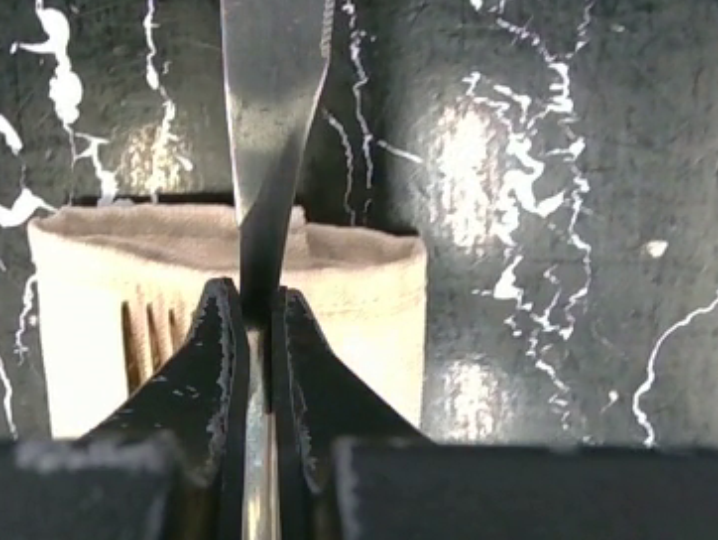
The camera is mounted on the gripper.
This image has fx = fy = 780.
**i need the depth for the spot at pixel x=705, y=282**
20.1 centimetres

**i need the depth for the spot at pixel x=596, y=368**
20.8 centimetres

**i need the depth for the spot at pixel x=242, y=398**
9.3 centimetres

**i need the depth for the spot at pixel x=92, y=376**
18.7 centimetres

